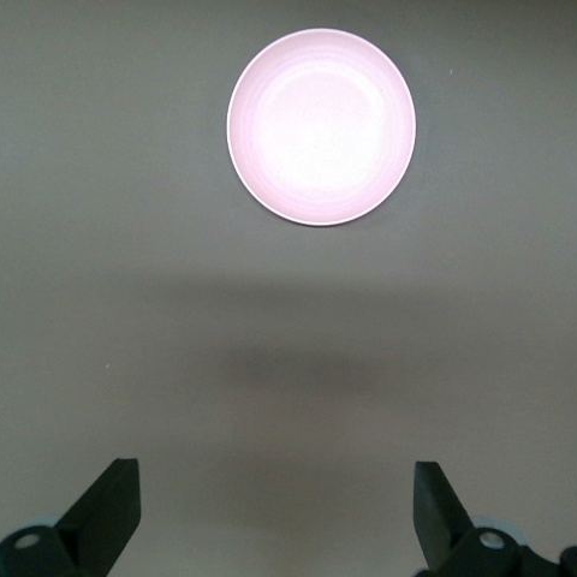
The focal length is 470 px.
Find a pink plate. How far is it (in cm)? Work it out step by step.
Location: (321, 126)
Edge pixels: (252, 196), (389, 59)
Size in the image = √((389 − 252)² + (196 − 59)²) = 194 px
Physical size ≈ 20.0 cm
Distance = focal length × physical size / size in the image = 470 × 20.0 / 194 = 48.5 cm
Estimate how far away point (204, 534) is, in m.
0.599
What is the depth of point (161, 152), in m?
0.515
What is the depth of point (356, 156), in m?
0.506
